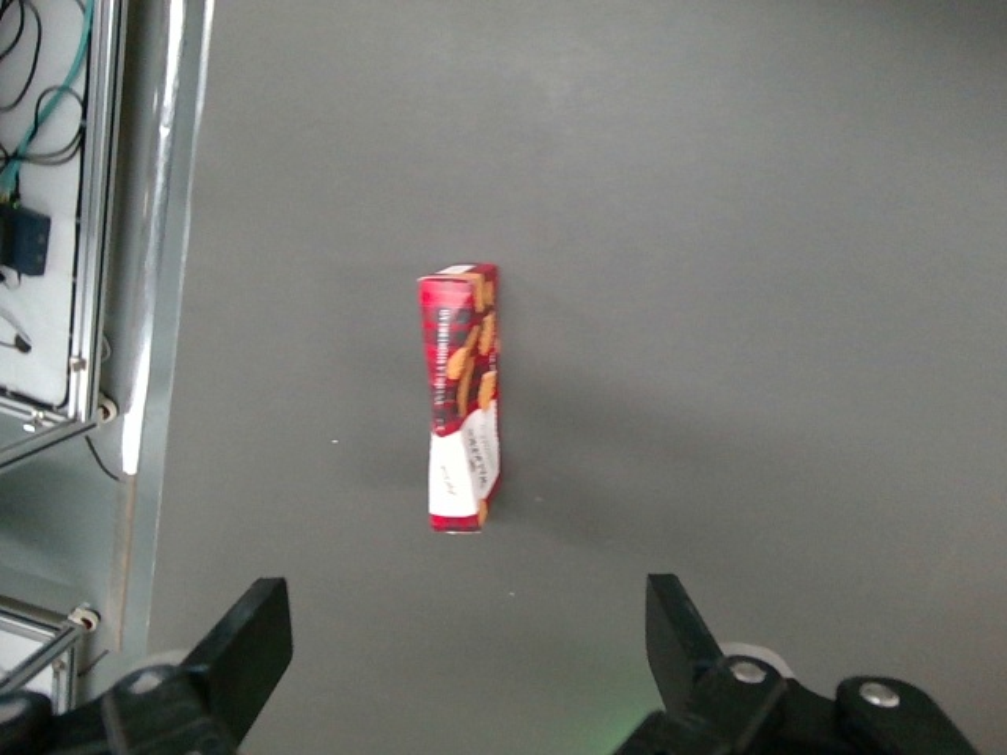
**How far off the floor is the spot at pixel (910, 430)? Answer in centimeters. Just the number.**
0.0

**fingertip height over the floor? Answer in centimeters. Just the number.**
41.1

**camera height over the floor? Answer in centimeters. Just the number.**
55.1

